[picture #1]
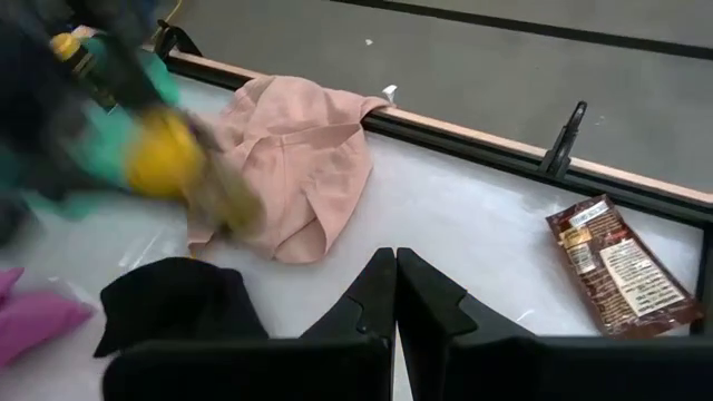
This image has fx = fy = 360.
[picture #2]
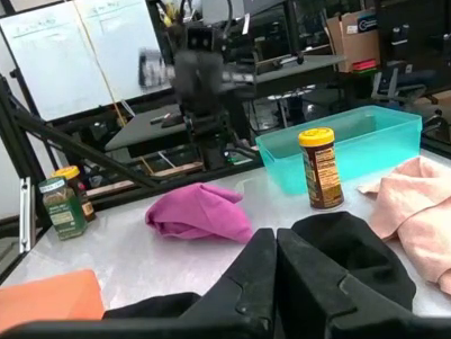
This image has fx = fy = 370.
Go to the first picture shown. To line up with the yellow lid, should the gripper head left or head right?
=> left
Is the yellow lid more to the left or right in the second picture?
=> right
